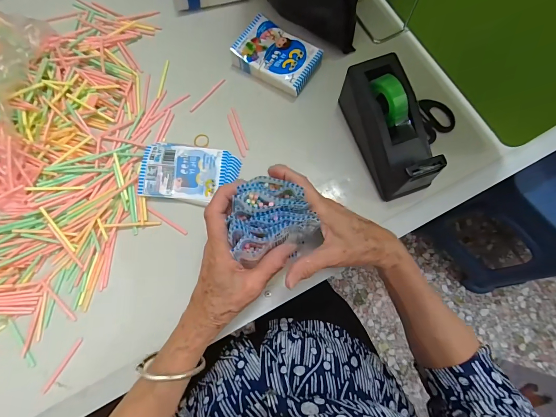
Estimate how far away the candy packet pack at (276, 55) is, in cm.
40.3
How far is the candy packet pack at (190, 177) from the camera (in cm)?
37.3
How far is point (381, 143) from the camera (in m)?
0.313
